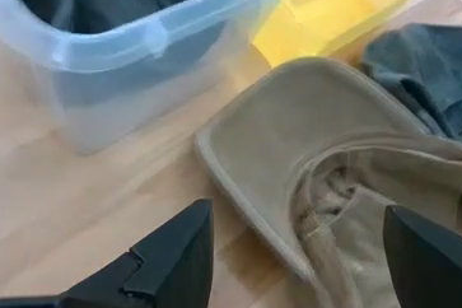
Prompt: To centre the yellow bin @ 341,4 in the next shot, should the wrist yaw right or left?
Response: Right

Prompt: Would a gripper nudging the grey cloth @ 448,68 straight to the image's closest side edge push it left or right?
Response: Right

Prompt: Which half of the photo could you skip when looking for the grey cloth @ 448,68, left or right?
Response: Left

